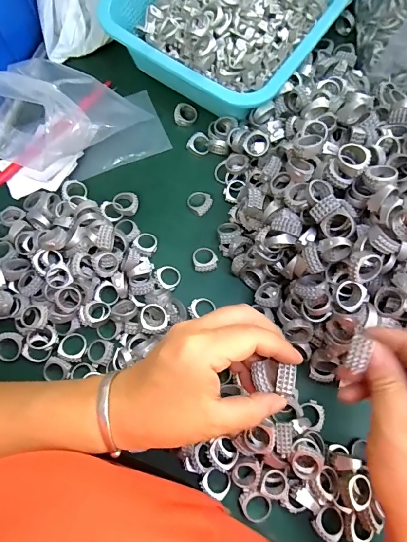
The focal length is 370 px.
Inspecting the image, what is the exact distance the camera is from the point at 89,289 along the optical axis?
331 mm

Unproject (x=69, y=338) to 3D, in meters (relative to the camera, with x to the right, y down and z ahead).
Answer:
(-0.120, 0.060, 0.332)

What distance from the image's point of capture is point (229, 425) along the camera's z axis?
0.737 ft

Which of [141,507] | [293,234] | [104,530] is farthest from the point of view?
[293,234]

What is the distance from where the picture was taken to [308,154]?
0.30 m

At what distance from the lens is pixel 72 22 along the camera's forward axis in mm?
383

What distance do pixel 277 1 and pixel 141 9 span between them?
138mm

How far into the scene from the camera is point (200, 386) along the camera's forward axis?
21.6cm

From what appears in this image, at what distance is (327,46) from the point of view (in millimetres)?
422

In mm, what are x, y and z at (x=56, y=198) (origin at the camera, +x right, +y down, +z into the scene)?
(-143, -70, 360)

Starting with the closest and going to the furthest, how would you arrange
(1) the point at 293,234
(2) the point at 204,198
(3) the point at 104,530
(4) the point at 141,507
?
(3) the point at 104,530
(4) the point at 141,507
(1) the point at 293,234
(2) the point at 204,198

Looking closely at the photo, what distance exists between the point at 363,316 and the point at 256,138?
19.0cm

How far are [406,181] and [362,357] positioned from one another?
14.3 centimetres

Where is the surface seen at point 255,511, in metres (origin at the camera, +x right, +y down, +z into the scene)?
(0.042, 0.193, 0.298)

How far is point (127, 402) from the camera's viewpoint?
0.22 meters

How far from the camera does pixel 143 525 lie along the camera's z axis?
20.0 centimetres

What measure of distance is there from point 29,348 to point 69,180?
16.9 centimetres

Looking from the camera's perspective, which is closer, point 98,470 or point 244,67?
point 98,470

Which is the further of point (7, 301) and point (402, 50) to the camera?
point (402, 50)

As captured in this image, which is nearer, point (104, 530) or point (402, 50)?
point (104, 530)

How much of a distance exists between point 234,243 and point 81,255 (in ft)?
0.46

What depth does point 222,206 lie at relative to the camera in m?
0.37

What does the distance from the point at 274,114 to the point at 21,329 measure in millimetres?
315
